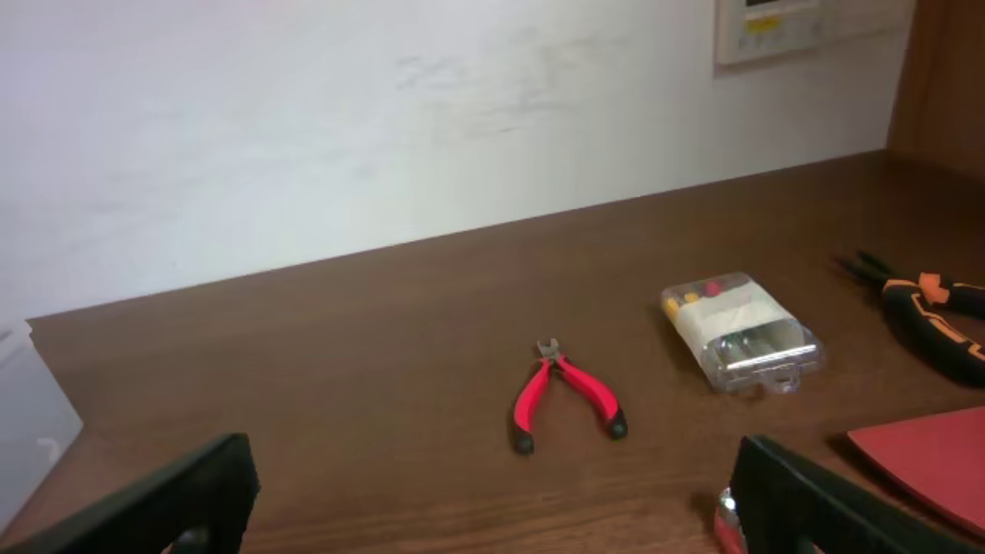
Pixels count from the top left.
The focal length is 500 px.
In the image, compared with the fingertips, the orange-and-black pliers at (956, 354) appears higher.
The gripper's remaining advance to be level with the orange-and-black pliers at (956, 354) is 18.5 centimeters.
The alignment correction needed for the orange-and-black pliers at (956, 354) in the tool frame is 28.4 centimeters to the right and 9.8 centimeters down.
